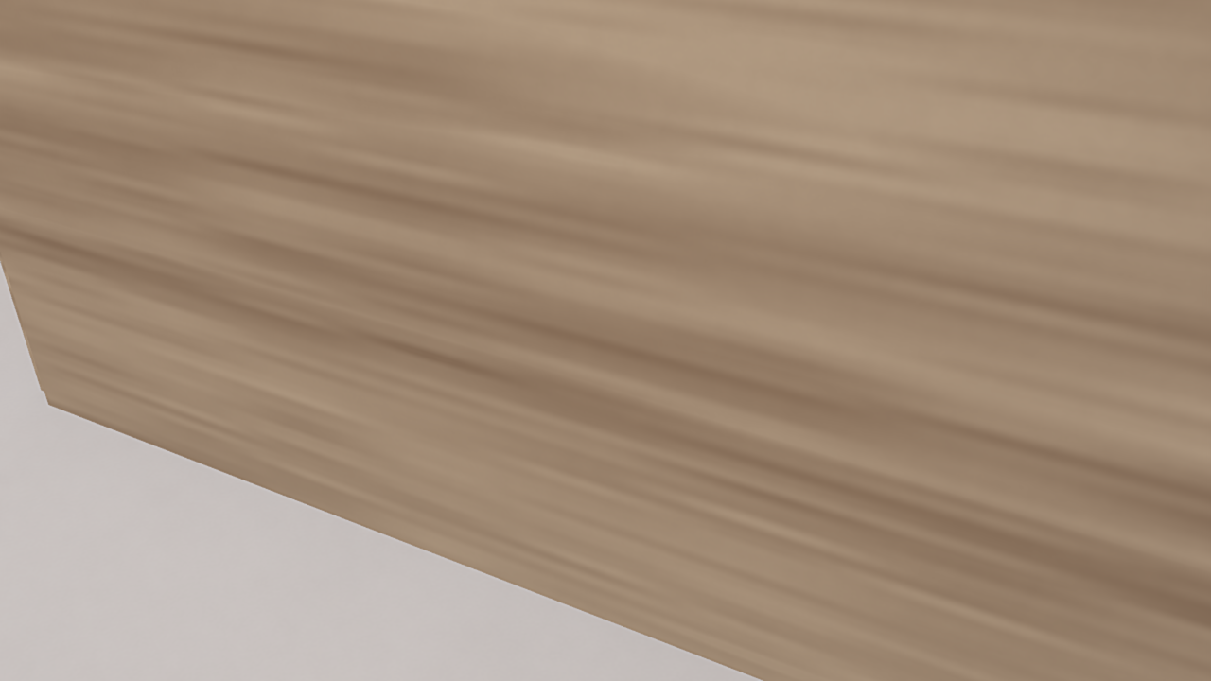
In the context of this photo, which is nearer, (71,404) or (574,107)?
(574,107)

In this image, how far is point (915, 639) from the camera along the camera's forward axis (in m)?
0.17

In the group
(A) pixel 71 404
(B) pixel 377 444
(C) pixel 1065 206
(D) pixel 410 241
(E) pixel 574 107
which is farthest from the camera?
(A) pixel 71 404

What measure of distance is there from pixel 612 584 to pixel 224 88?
0.358 ft

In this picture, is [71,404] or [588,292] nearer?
[588,292]

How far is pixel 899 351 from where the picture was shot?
0.14 m

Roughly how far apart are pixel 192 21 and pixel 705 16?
9.3 cm

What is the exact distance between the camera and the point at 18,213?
230 mm

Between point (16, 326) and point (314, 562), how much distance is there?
0.14 metres

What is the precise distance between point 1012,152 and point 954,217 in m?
0.01

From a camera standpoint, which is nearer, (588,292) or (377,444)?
(588,292)

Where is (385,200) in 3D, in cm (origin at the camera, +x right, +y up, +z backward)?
(-3.6, 2.3, -17.8)

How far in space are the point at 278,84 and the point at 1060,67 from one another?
11.9cm

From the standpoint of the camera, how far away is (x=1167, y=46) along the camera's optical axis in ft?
0.37

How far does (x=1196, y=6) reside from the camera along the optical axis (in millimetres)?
111

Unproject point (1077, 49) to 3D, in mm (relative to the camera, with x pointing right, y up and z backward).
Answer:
(52, 32, -118)

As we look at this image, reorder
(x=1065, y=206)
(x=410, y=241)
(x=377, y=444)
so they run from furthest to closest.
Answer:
(x=377, y=444) → (x=410, y=241) → (x=1065, y=206)

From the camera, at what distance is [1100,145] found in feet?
0.40

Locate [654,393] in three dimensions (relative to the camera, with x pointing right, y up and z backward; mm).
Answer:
(8, -8, -169)

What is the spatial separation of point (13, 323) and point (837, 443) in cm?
24.0

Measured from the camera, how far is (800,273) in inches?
5.79

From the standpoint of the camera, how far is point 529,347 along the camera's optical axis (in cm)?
17.7

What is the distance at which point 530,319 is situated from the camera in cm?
17.4
